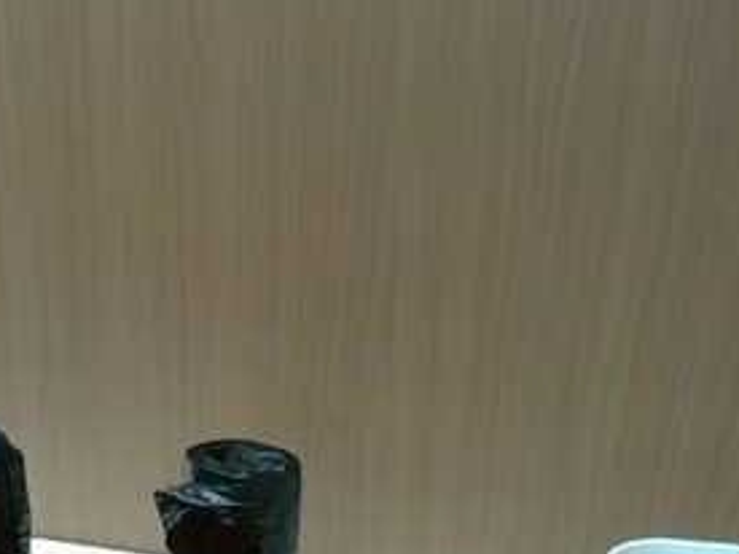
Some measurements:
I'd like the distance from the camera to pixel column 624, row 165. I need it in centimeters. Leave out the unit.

56.0

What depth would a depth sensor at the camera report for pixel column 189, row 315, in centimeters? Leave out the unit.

61.1

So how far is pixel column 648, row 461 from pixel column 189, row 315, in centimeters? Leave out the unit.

26.5

